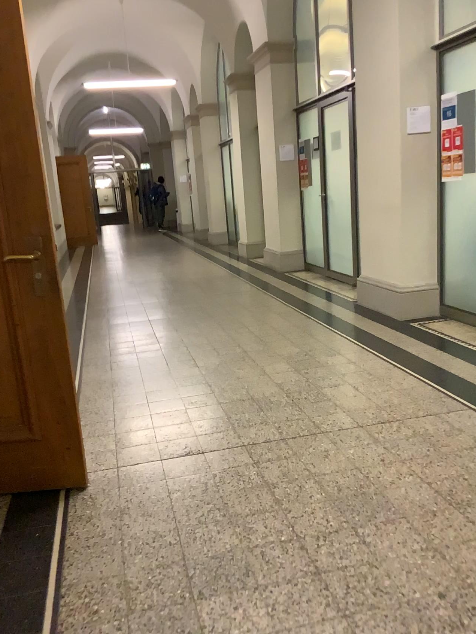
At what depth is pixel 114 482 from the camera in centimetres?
259

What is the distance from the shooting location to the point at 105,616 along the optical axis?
5.80 ft

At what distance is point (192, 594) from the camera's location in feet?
6.02

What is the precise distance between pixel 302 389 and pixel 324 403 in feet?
0.90

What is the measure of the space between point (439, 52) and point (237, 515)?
13.2ft

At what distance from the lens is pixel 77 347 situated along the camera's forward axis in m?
4.71

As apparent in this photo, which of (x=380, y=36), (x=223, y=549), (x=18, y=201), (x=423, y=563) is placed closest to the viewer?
(x=423, y=563)

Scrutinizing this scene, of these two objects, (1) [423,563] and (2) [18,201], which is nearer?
(1) [423,563]

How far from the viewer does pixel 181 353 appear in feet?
14.7

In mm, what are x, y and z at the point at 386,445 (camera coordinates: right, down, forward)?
(684, 595, 2756)

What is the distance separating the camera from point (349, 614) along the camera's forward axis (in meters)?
1.71

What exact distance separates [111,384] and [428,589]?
2533mm

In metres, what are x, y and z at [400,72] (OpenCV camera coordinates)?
(1.32, -1.98, 4.81)

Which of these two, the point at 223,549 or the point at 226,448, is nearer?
the point at 223,549

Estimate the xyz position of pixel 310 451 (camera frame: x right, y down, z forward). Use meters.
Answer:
(0.34, 0.62, 2.76)

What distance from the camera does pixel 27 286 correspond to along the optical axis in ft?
7.66

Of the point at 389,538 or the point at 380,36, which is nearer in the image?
the point at 389,538

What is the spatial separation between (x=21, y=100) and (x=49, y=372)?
1.06 m

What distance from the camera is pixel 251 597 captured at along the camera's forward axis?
181 cm

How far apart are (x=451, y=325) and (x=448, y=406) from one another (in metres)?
1.67

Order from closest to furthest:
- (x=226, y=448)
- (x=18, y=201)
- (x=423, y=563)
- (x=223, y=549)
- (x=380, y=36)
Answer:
(x=423, y=563), (x=223, y=549), (x=18, y=201), (x=226, y=448), (x=380, y=36)

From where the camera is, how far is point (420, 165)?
16.1ft

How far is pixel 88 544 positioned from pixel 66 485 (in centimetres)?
42
